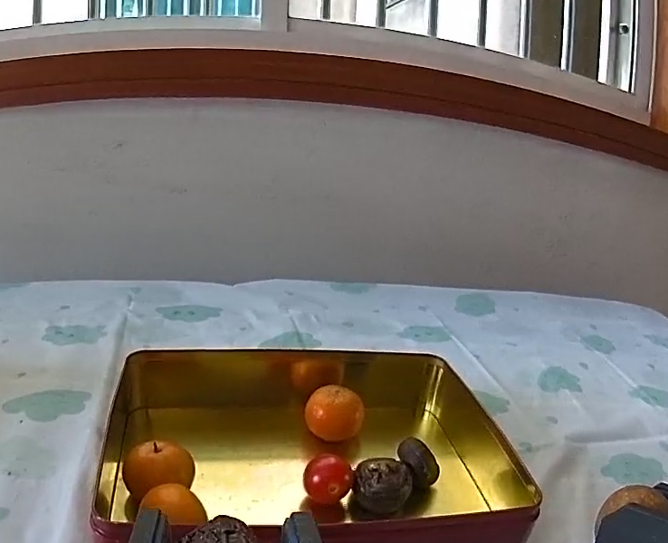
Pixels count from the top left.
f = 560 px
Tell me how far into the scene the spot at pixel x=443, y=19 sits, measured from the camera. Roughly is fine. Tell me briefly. Depth: 95 centimetres.
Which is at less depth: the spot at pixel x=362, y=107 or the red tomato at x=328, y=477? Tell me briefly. the red tomato at x=328, y=477
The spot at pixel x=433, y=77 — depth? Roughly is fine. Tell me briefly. 75 centimetres from the camera.
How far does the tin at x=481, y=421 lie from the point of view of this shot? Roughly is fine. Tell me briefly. Maybe 35 centimetres.
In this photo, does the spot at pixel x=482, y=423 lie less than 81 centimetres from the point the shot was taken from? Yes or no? yes
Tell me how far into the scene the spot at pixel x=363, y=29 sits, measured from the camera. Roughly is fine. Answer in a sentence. I'd estimate 81 centimetres.
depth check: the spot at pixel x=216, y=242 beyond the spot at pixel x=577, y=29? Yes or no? no
